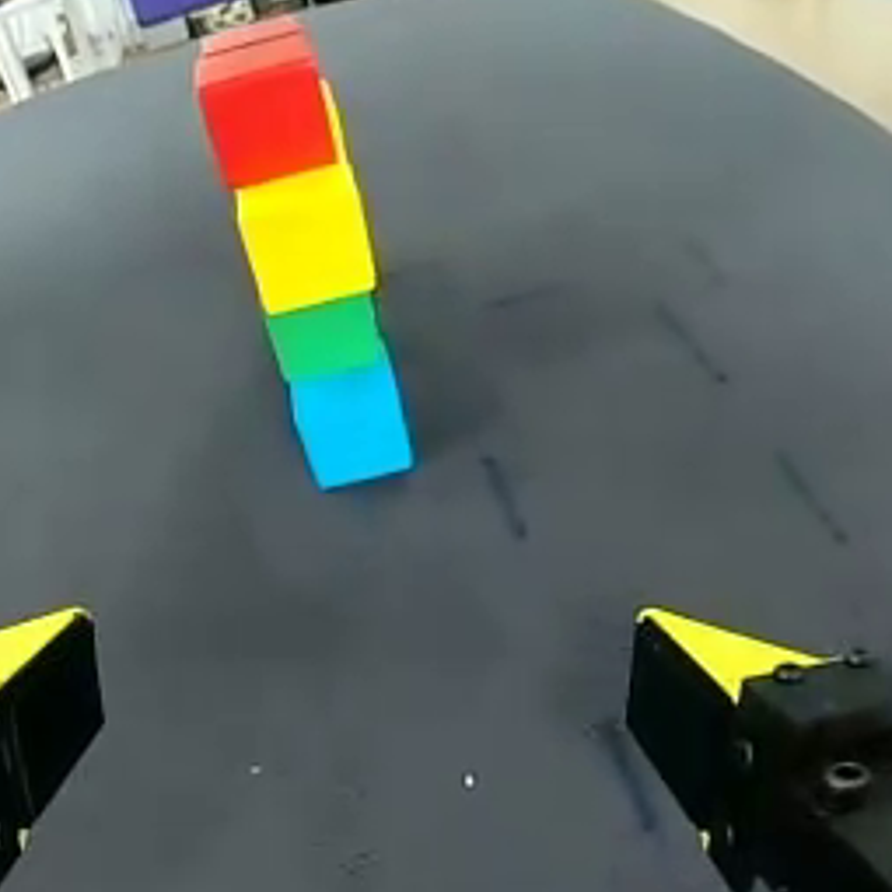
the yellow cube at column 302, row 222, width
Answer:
3.0cm
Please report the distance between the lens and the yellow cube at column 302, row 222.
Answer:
17.8cm
